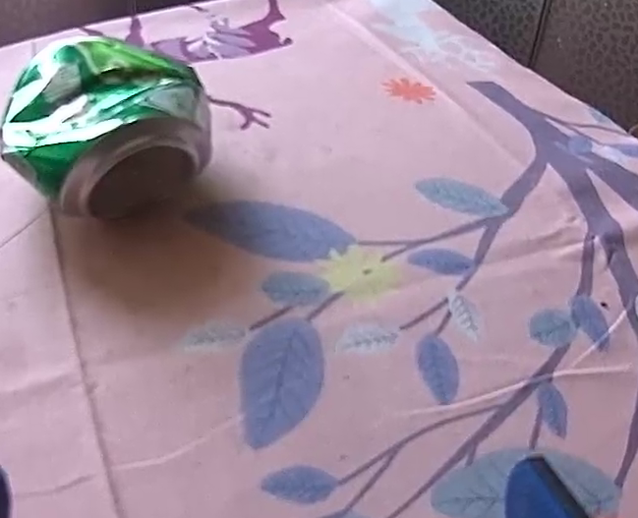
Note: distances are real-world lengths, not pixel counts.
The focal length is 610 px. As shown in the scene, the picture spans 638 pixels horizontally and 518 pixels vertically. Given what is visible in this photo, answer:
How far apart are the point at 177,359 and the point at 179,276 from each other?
40mm

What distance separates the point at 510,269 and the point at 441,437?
95 mm

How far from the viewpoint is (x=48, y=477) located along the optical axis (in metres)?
0.165

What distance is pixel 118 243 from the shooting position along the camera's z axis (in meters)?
0.243

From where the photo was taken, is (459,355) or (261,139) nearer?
(459,355)

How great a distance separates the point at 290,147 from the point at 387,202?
6.2 cm

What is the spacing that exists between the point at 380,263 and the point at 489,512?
112 millimetres

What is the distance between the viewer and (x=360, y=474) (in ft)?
0.595

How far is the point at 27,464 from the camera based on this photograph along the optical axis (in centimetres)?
16.6

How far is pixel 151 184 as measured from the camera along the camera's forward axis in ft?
0.793

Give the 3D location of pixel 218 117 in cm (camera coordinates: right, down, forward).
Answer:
(-5.4, -7.9, 32.7)

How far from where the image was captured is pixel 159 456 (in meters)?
0.176

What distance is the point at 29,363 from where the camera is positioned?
7.64 inches

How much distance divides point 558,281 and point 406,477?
0.407 ft

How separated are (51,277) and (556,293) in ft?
0.696

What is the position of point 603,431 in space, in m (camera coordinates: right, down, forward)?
(0.108, 0.062, 0.203)

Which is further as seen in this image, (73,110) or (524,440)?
(73,110)

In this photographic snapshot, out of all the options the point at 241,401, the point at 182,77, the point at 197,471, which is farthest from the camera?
the point at 182,77

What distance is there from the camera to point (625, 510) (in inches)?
7.12

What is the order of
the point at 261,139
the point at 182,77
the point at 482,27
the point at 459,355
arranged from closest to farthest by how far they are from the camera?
the point at 459,355
the point at 182,77
the point at 261,139
the point at 482,27

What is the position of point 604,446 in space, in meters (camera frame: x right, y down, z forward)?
(0.107, 0.066, 0.199)

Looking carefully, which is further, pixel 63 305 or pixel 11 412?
pixel 63 305

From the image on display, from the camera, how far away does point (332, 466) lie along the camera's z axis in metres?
0.182
